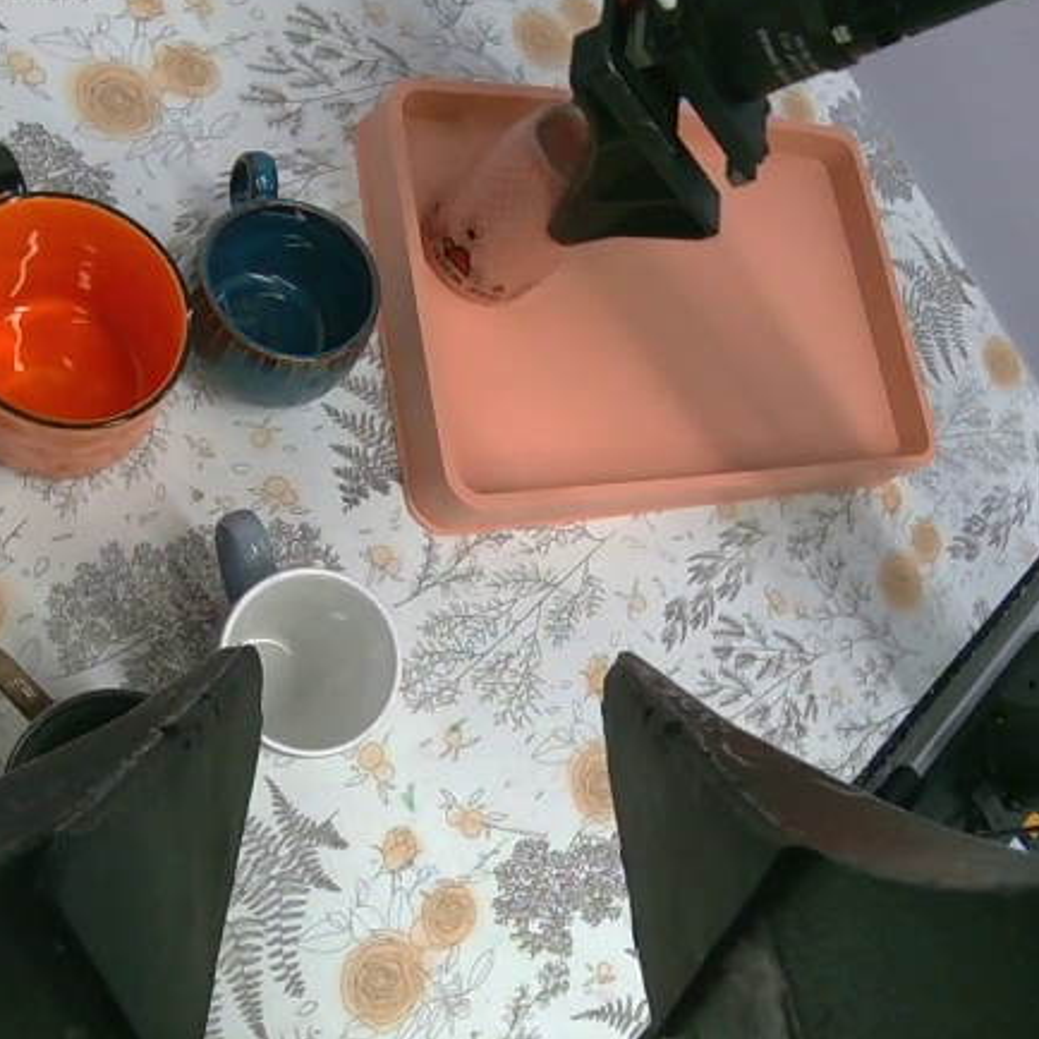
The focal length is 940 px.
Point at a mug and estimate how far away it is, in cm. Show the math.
Pixel: (288, 290)
Opposite edges: (240, 398), (320, 208)
Size in the image = √((320 - 240)² + (398 - 208)²) = 206 px
Real size ≈ 8.9 cm
Distance from the camera = focal length × real size / size in the image = 940 × 8.9 / 206 = 40.6 cm
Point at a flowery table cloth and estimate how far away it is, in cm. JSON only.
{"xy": [427, 925], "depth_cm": 42.7}
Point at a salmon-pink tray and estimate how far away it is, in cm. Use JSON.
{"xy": [666, 374], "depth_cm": 52.7}
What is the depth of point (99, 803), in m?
0.085
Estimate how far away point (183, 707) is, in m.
0.114
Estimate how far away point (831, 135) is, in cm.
58.9
